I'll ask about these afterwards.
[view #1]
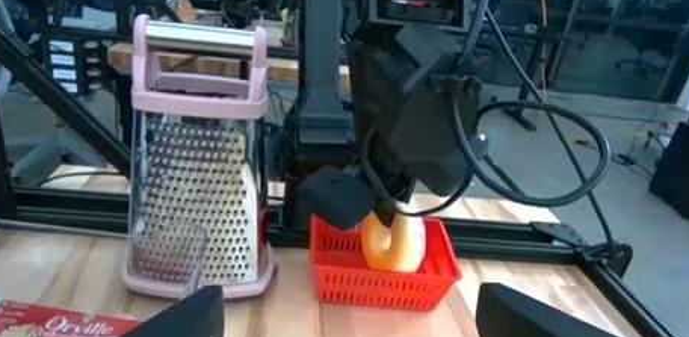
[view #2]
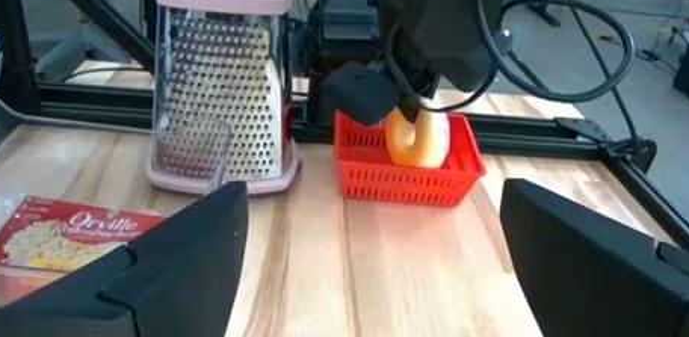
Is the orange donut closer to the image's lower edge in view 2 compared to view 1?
no
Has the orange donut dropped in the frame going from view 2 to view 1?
yes
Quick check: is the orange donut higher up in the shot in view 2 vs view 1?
yes
